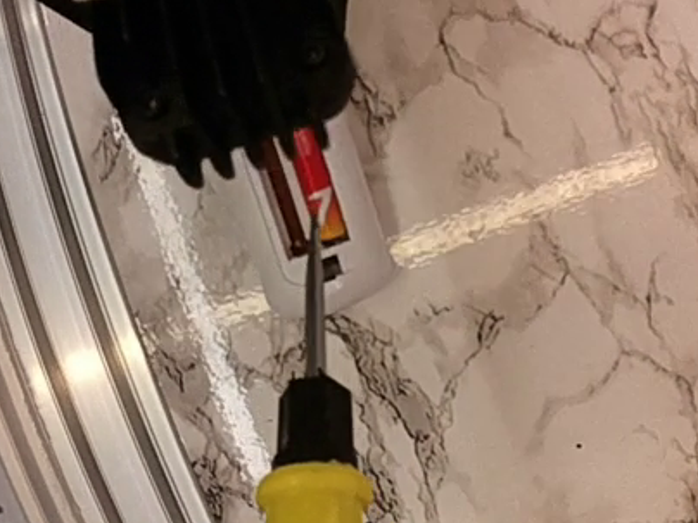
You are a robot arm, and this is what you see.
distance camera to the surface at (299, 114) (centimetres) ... 8
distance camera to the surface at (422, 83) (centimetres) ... 22
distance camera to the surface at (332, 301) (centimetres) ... 21
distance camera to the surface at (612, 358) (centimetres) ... 22
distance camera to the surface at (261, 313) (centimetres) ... 22
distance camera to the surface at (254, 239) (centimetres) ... 22
